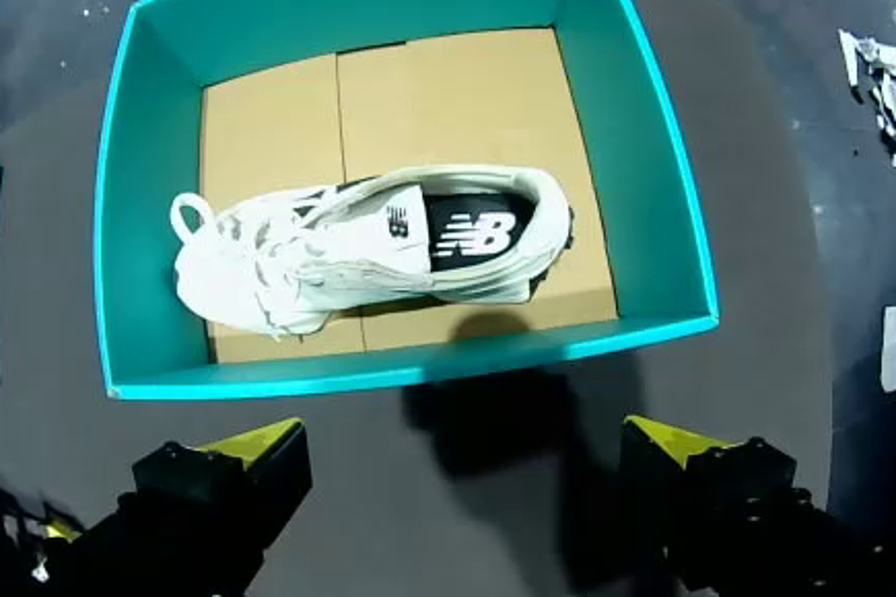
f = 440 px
Planning a pinch grasp on the white sneaker at pixel <373, 237>: how wide is it?
Answer:
Around 74 mm, I'd say.
depth from camera for the white sneaker at pixel <373, 237>
Answer:
Looks like 251 mm.
